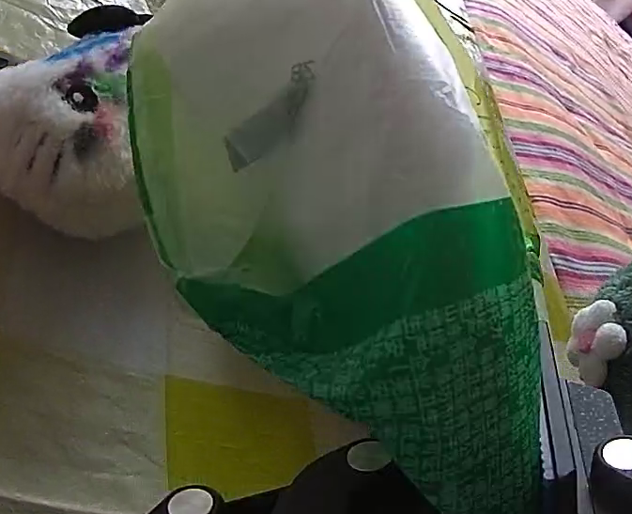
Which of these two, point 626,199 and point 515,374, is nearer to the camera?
point 515,374

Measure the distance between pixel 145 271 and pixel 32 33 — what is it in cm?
11.8

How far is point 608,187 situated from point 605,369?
1.387 feet

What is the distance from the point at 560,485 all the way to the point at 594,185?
0.53m

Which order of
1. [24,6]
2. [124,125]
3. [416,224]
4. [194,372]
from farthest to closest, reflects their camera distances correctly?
[24,6] → [194,372] → [124,125] → [416,224]

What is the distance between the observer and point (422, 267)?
0.07m

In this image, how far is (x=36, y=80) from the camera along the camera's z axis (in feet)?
0.52

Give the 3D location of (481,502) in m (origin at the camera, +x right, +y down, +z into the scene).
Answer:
(0.021, 0.035, 0.075)

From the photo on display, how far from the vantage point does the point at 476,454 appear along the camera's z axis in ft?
0.24

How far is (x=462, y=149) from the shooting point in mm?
65

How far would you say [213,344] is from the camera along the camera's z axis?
0.670ft

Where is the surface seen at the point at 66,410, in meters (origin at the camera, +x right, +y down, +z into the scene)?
(-0.078, 0.046, 0.160)

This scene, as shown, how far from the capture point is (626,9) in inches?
93.71

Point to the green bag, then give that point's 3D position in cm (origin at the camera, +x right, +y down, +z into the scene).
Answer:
[348,191], at (0.4, -0.8, 6.7)

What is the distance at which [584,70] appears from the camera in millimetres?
795

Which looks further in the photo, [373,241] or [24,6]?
[24,6]

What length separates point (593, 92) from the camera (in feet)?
2.47
